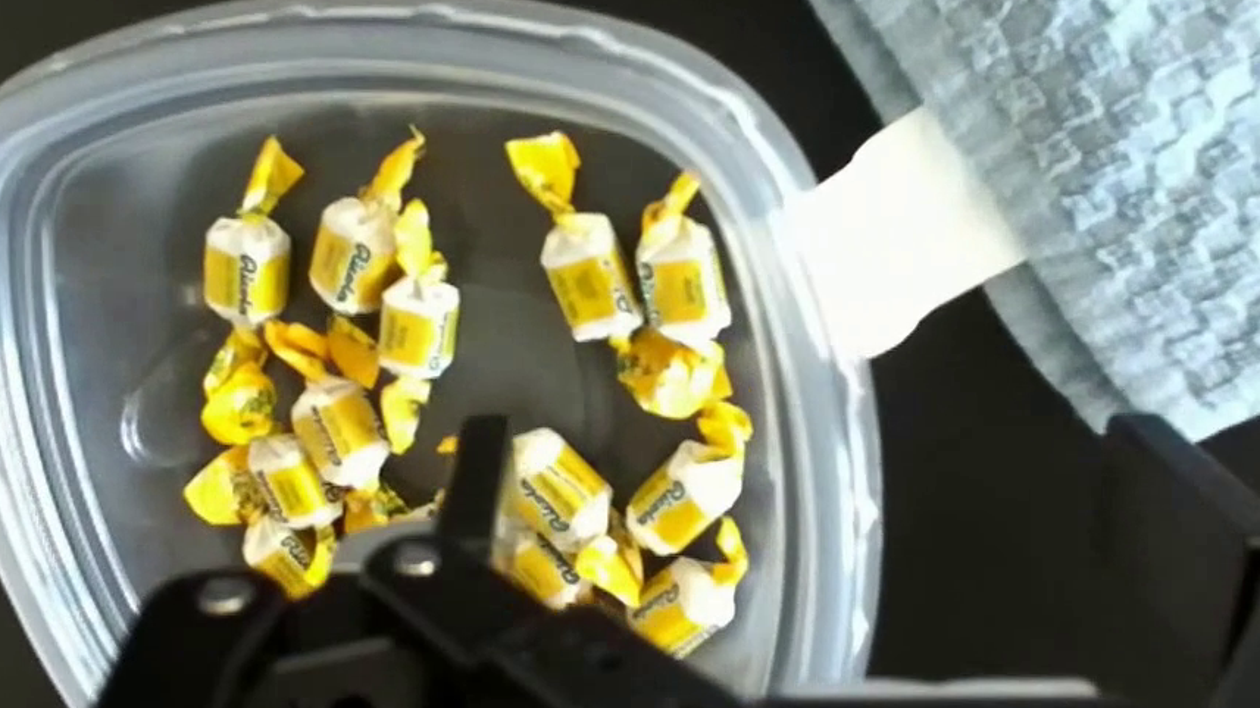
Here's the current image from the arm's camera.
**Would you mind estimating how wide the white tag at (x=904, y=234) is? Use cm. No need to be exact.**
3 centimeters

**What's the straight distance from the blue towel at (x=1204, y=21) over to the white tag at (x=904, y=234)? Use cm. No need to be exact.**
6 centimeters

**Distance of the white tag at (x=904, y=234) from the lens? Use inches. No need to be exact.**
8 inches

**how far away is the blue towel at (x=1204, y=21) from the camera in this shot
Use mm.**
178 millimeters

